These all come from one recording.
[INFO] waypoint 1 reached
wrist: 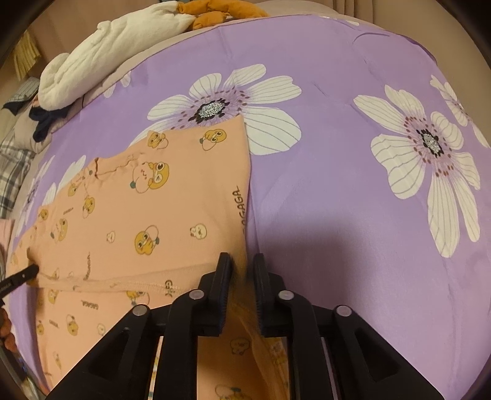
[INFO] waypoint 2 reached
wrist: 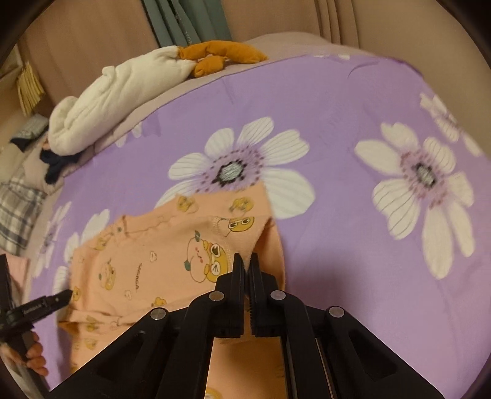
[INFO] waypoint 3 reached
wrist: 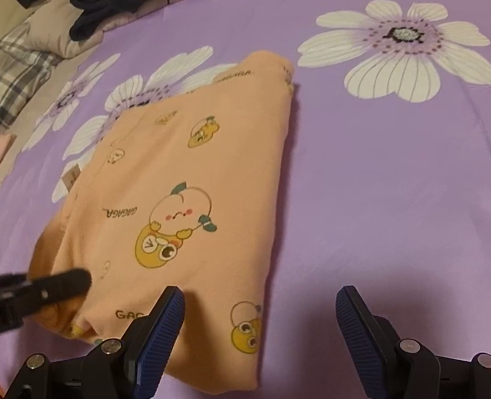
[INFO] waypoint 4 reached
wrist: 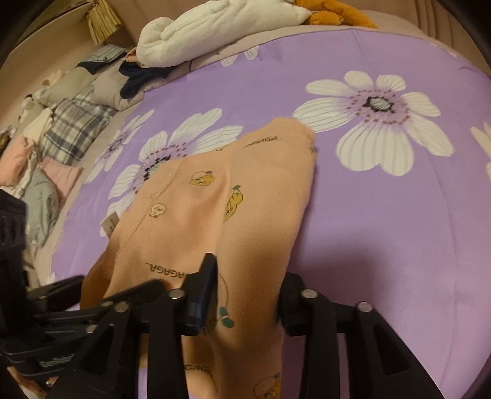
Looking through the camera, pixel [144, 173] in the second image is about 12.9 inches away.
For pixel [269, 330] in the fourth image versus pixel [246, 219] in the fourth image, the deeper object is pixel [246, 219] in the fourth image.
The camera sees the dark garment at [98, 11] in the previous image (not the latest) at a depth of 21.8 inches.
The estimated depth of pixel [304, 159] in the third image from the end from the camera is 9.6 inches.
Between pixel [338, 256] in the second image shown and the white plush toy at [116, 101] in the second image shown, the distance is 23.7 inches.
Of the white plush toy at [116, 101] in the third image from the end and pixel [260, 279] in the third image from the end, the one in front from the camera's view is pixel [260, 279] in the third image from the end.
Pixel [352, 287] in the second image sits 5.5 inches from the camera.
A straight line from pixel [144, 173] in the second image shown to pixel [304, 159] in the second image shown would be 11.4 inches long.
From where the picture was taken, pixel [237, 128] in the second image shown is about 13.0 inches away.
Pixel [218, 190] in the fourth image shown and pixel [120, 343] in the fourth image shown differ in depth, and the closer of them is pixel [120, 343] in the fourth image shown.
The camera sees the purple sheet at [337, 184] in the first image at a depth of 5.4 inches.
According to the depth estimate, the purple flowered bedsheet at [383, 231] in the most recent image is 4.6 inches from the camera.
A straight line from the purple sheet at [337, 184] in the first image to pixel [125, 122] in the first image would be 13.3 inches long.
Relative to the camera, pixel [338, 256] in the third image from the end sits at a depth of 6.4 inches.
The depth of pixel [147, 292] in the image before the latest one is 5.1 inches.
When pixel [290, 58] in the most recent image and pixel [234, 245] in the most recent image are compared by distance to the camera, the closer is pixel [234, 245] in the most recent image.
